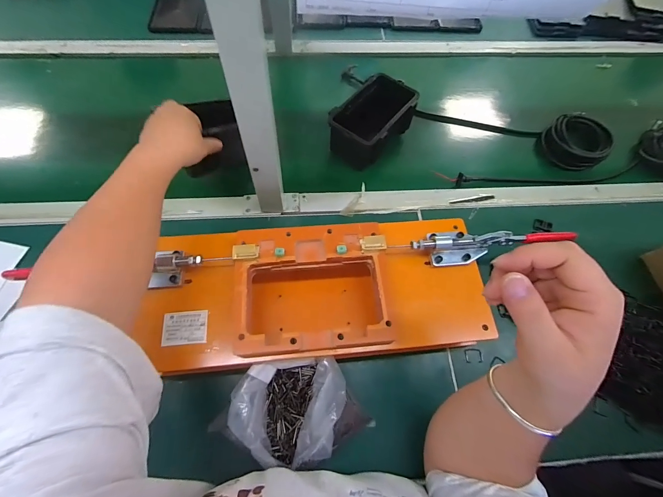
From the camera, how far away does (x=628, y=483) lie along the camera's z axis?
644 millimetres

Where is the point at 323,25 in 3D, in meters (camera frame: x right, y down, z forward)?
(-0.021, -0.555, 0.772)

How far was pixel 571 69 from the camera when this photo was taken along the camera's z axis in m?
0.87

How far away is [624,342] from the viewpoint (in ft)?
1.50

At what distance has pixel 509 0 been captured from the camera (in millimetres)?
294

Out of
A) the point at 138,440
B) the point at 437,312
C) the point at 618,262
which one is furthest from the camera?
the point at 618,262

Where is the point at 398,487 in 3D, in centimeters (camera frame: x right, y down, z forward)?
(7.1, 25.3, 32.8)

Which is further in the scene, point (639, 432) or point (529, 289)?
point (639, 432)

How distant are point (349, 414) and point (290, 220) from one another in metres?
0.32

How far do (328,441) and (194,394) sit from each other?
203 mm

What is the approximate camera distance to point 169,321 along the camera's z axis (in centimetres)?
38.9

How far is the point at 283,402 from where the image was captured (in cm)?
40.5

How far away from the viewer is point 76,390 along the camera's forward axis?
0.22 m

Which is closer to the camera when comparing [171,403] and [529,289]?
[529,289]

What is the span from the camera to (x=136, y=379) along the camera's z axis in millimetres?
276

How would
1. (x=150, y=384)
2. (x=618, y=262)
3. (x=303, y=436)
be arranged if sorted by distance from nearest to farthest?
(x=150, y=384)
(x=303, y=436)
(x=618, y=262)

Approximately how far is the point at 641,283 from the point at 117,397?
28.85 inches

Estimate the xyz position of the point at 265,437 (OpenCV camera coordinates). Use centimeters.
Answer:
(-8.1, 23.1, 37.9)

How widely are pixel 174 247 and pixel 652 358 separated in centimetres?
70.4

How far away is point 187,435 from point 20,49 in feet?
3.01

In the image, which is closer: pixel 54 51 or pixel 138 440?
pixel 138 440

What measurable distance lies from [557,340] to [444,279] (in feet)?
0.74

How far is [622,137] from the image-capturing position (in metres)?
0.69
